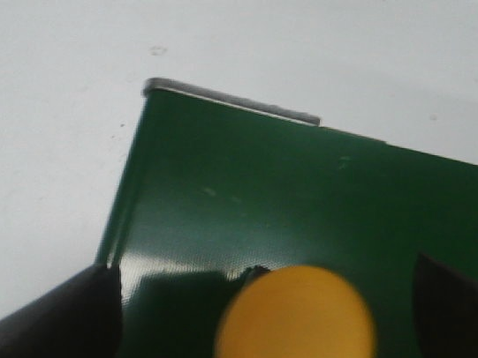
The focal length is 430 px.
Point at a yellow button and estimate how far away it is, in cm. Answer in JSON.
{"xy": [296, 343], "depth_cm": 11.2}
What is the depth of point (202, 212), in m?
0.18
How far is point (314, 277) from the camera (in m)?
0.12
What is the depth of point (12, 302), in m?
0.23
